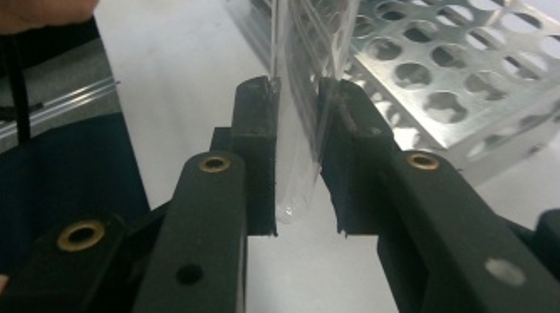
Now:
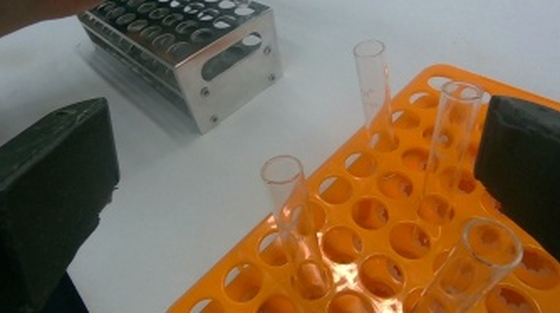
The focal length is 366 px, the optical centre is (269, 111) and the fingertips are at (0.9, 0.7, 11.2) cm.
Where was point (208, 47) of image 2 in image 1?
[502, 118]
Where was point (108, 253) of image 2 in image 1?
out of view
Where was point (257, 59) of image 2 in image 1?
[541, 129]
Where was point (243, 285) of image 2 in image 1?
out of view
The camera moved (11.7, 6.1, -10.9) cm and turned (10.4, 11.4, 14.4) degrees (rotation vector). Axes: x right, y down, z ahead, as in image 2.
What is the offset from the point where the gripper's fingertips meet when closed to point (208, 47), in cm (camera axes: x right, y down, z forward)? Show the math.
Same point in image 1: (502, 118)
Lens distortion: small
Corrected for the turn = (502, 118) rotated by (-10.4, -11.4, -14.4) degrees = (415, 136)
Shift in x = 415 − 208 = 207 px
Pixels from centre = 415 − 269 = 146 px
Depth = (focal length × move right − pixels from centre × move ahead) / shift = (366 × 11.7 − 146 × (-10.9)) / 207 = (4282.2 − (-1591.4)) / 207 = 5873.6 / 207 = 28.4 cm
Right of the camera = (x − centre x) × depth / focal length = (208 − 269) × 28.4 / 366 = -4.7 cm
Down from the camera = (y − centre y) × depth / focal length = (47 − 111) × 28.4 / 366 = -5.0 cm
Offset = (right, down, depth) − fingertips = (-4.7, -5.0, 28.4) − (0.9, 0.7, 11.2) = (-5.6, -5.7, 17.2) cm
Would the fingertips close on that exact spot? no
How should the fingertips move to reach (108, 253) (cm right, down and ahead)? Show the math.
Same point in image 1: out of view, so can't triangulate
Depth by eye ≈ 24.7 cm
Right of the camera ≈ -11.0 cm
Down from the camera ≈ 9.7 cm
Offset = (right, down, depth) − fingertips = (-11.0, 9.7, 24.7) − (0.9, 0.7, 11.2) = (-11.9, 9.0, 13.5) cm
Would the fingertips close on that exact spot? no
